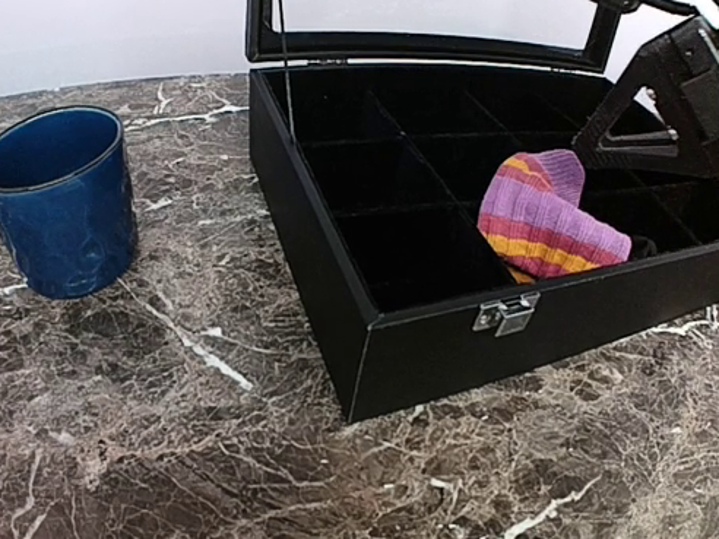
Quick sanity check: the surface at (x=143, y=142) more than 0.2 m out from the camera?
a. Yes
b. No
a. Yes

Report the depth value at the surface at (x=604, y=159).
a. 0.328 m
b. 0.473 m
c. 0.228 m
d. 0.682 m
c. 0.228 m

Is the surface at (x=173, y=362) set back farther from the camera than the surface at (x=380, y=114)?
a. Yes
b. No
b. No

Determine the additional camera distance of the surface at (x=246, y=159) over the surface at (x=75, y=164).
a. 0.102 m
b. 0.256 m
c. 0.161 m
a. 0.102 m

What's the camera depth reading for the surface at (x=60, y=132)?
a. 0.266 m
b. 0.169 m
a. 0.266 m

Checking: how far is the surface at (x=380, y=114) from the surface at (x=173, y=362)?
a. 0.320 m
b. 0.218 m
b. 0.218 m

What's the distance between the surface at (x=246, y=159) and the surface at (x=75, y=164)?
a. 0.291 m
b. 0.138 m
b. 0.138 m

